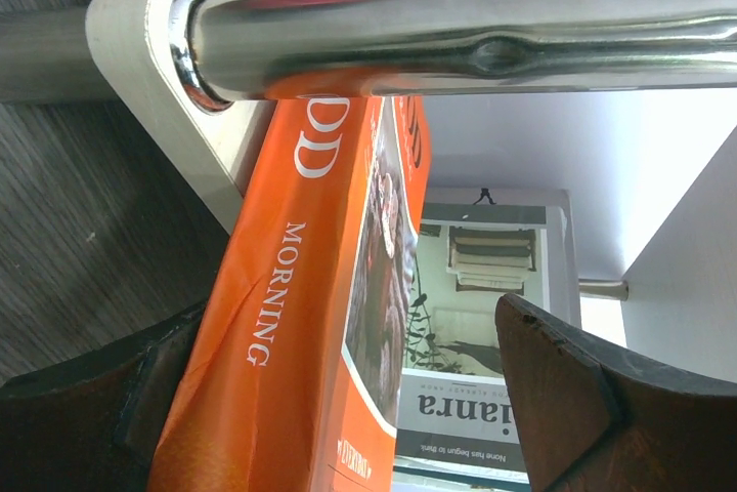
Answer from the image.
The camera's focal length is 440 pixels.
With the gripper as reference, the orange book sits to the left.
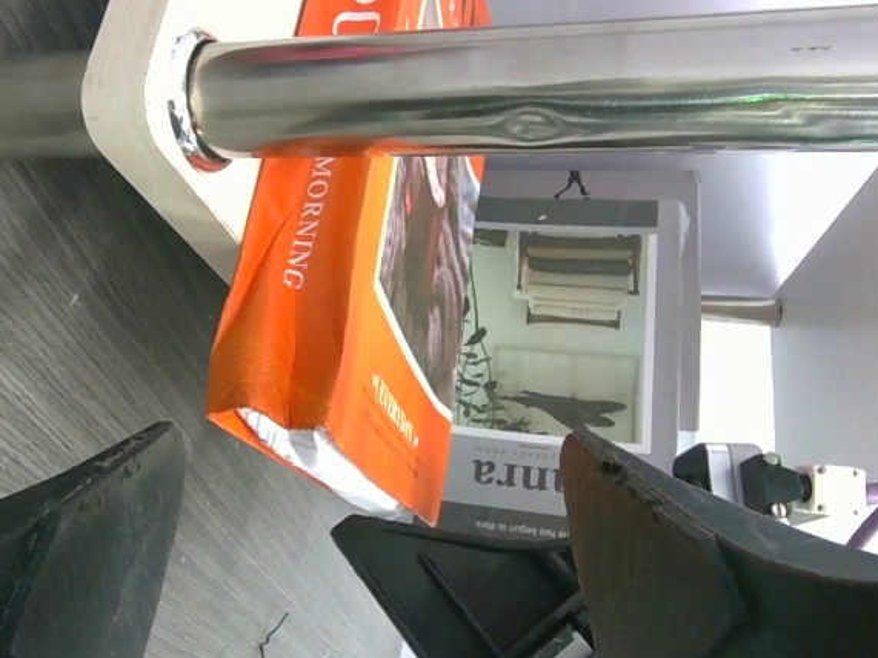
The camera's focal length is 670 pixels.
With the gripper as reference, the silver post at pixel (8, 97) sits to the left.
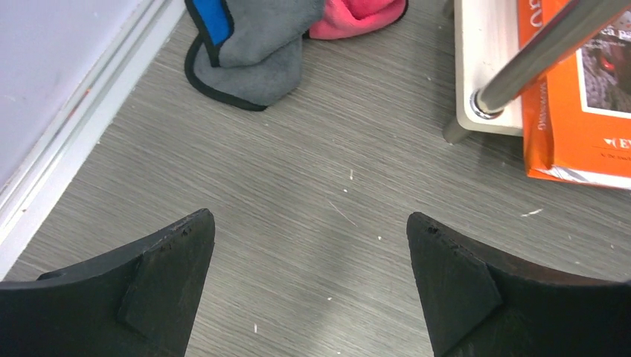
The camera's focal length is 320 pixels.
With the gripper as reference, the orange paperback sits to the right.
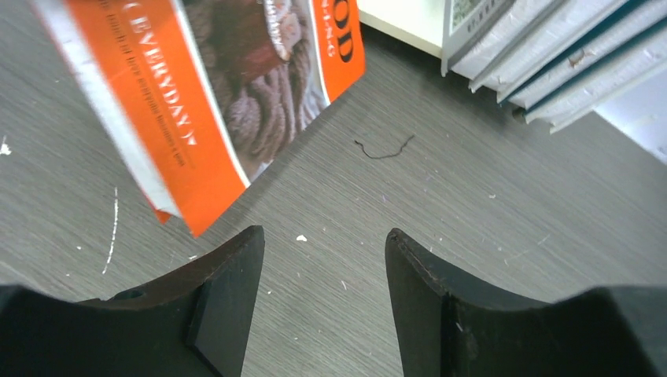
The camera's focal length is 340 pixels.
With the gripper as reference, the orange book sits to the left.
